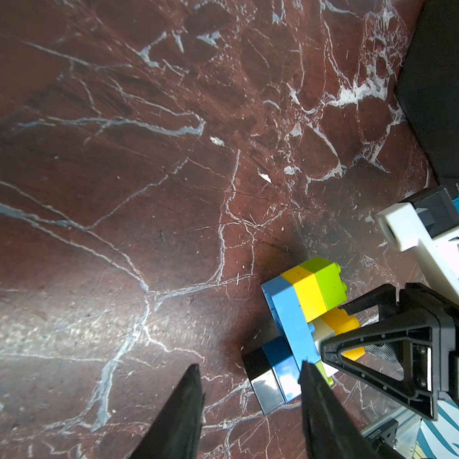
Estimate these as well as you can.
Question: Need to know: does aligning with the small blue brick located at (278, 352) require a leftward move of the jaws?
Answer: no

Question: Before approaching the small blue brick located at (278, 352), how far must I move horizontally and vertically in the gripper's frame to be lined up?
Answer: right by 2.3 cm, down by 8.9 cm

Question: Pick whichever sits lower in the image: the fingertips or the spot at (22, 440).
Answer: the spot at (22, 440)

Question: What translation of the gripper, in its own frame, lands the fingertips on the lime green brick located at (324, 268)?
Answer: right by 5.8 cm, down by 2.9 cm, forward by 10.3 cm

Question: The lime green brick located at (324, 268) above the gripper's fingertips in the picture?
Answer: yes

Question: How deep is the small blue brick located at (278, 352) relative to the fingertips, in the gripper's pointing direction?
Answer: around 8.0 cm

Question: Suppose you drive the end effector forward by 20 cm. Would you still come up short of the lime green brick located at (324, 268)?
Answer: no

